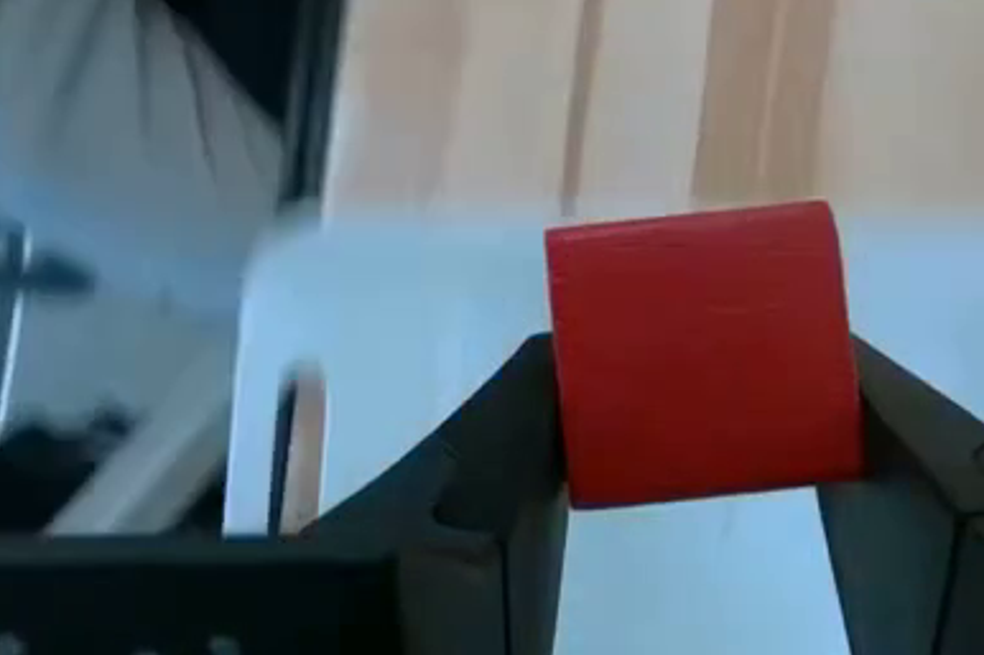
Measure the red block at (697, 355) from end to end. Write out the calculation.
Real span ≈ 2.9 cm
Edges: (559, 370), (851, 339)
Apparent span = √((851 - 559)² + (370 - 339)²) = 294 px
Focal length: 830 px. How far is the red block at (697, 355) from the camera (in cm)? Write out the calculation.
Depth = focal length · real span / apparent span = 830 · 2.9 / 294 = 8.2 cm
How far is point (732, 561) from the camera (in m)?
0.231
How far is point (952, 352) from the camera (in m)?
0.213
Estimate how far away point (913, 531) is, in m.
0.069
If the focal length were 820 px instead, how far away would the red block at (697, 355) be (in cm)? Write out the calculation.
Depth = focal length · real span / apparent span = 820 · 2.9 / 294 = 8.1 cm
